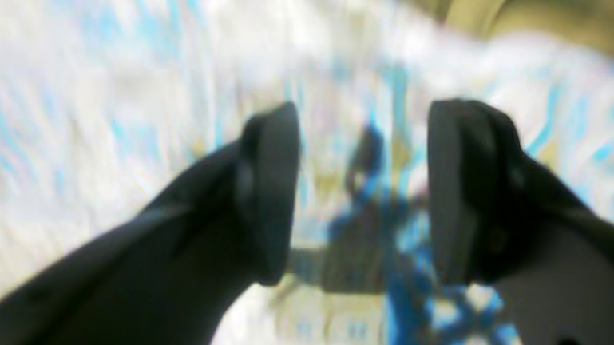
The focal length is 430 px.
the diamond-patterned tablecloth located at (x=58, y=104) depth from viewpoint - 10.1 inches
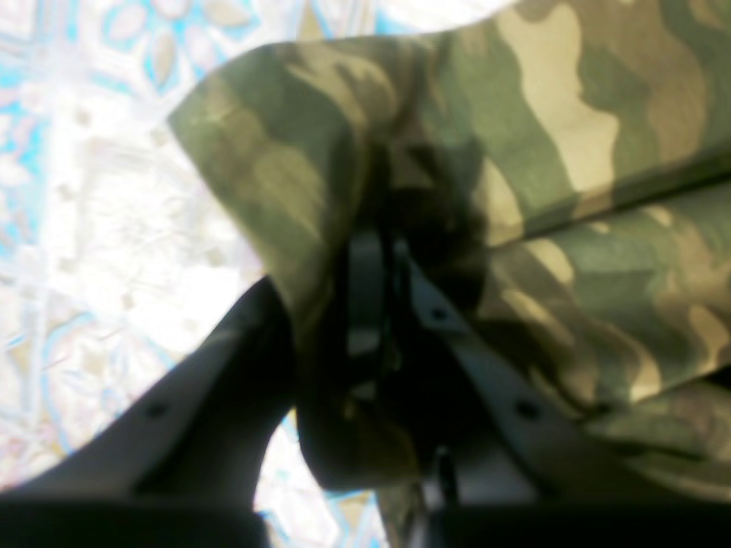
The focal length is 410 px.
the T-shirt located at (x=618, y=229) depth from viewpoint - 4.7 inches
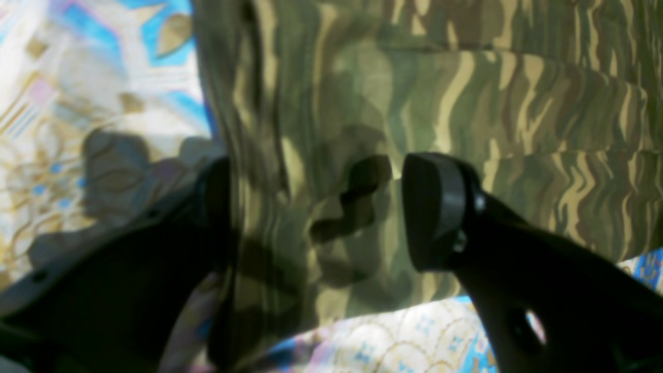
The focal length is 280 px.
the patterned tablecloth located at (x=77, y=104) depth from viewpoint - 3.6 inches
